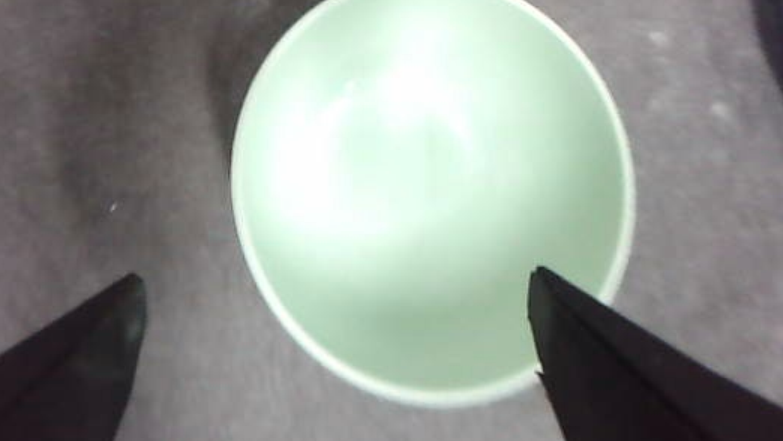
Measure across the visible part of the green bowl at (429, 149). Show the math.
Actual span ~ 13.9 cm
Opposite edges: (289, 331), (570, 39)
Apparent span = sqrt((570 - 289)**2 + (331 - 39)**2) = 405 px
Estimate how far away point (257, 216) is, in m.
0.221
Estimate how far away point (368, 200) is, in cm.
26.6
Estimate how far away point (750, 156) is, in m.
0.314
